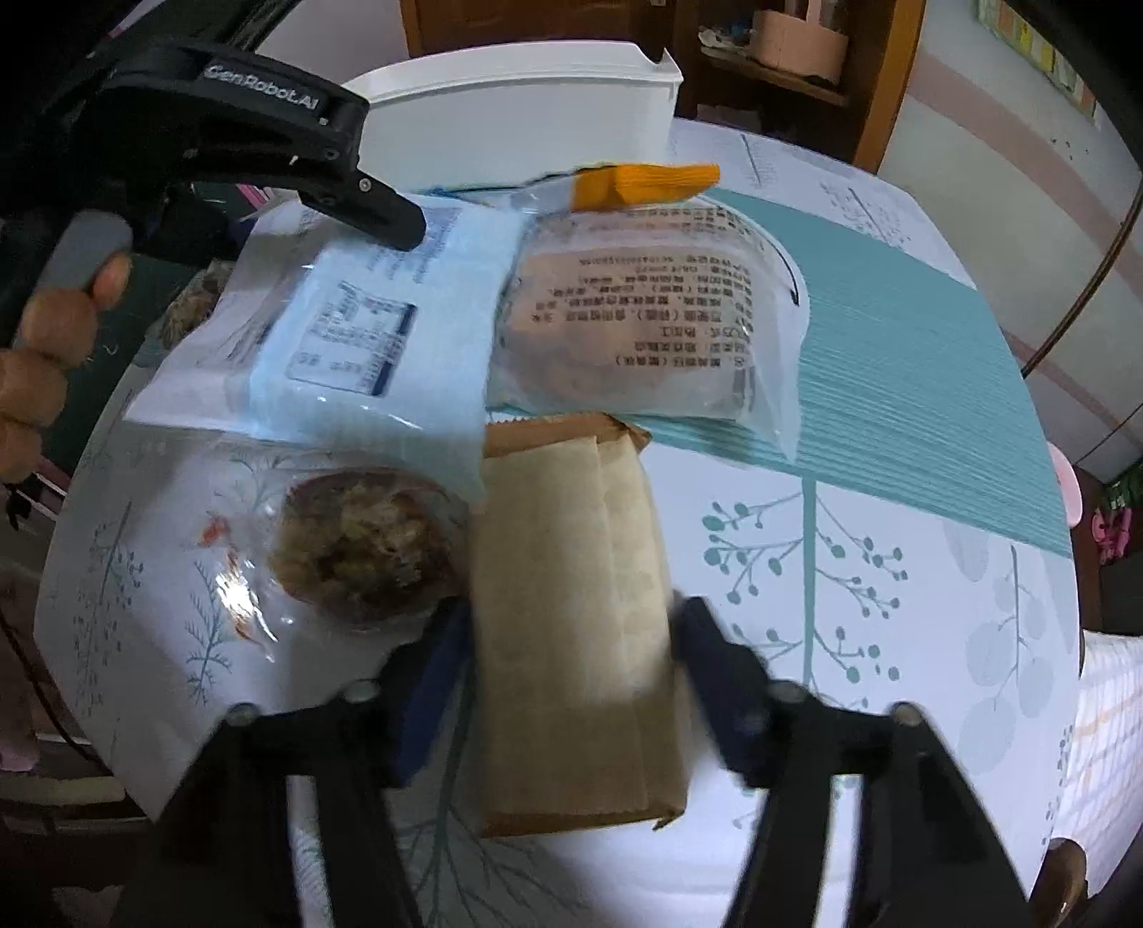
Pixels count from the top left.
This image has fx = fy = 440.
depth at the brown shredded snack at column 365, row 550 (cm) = 10.3
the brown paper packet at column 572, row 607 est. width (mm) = 51
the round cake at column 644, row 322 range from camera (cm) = 11.9
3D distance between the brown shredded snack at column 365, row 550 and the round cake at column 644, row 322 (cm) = 9.9
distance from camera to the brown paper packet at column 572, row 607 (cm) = 10.7
